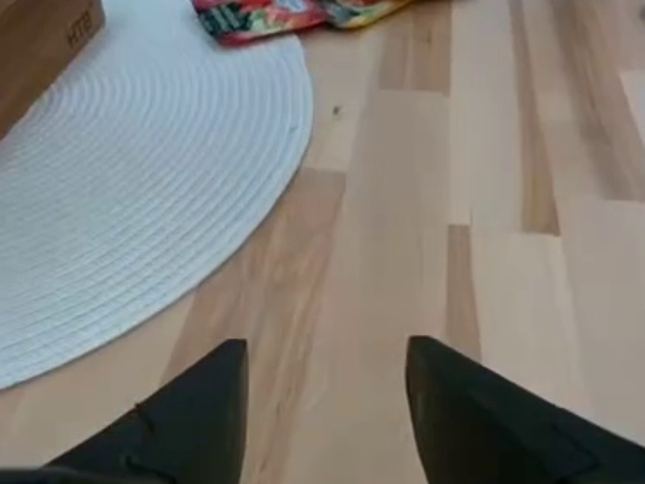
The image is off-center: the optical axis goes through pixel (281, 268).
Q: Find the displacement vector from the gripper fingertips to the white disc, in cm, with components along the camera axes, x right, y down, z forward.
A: (-8.1, -6.2, 15.7)
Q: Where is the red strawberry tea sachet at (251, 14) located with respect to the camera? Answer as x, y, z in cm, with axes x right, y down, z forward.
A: (-1.9, -16.0, 35.2)
